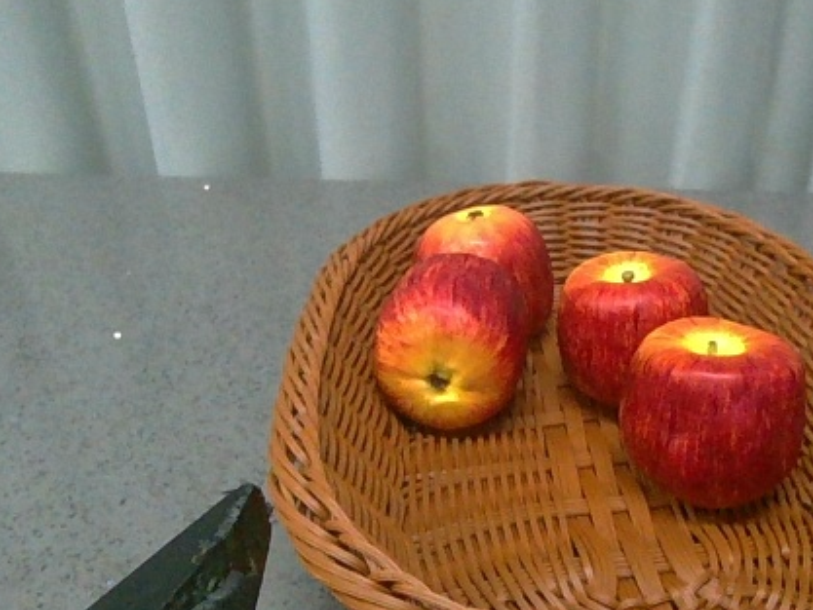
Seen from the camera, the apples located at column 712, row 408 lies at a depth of 10.7 inches.
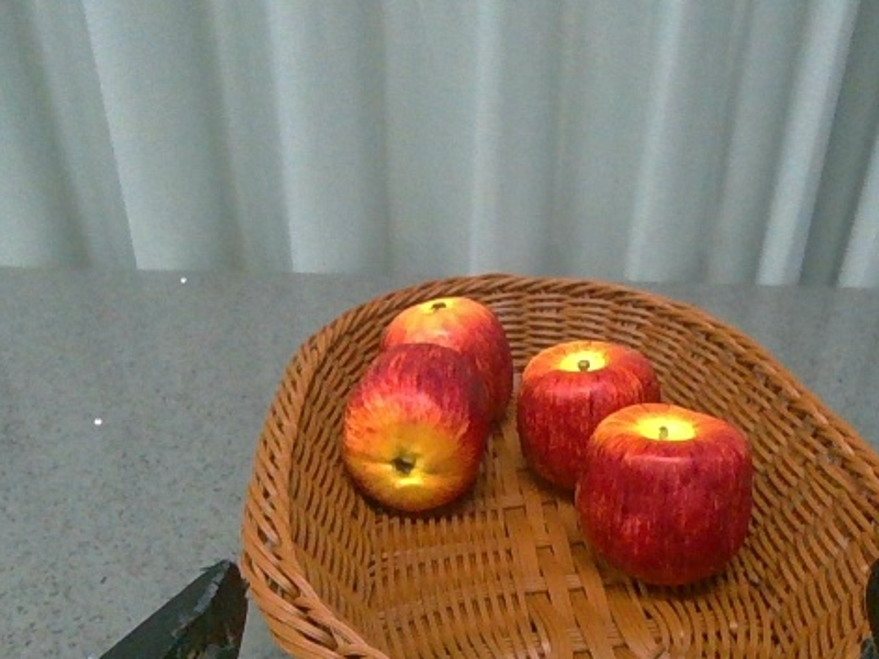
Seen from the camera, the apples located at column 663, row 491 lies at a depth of 10.8 inches.
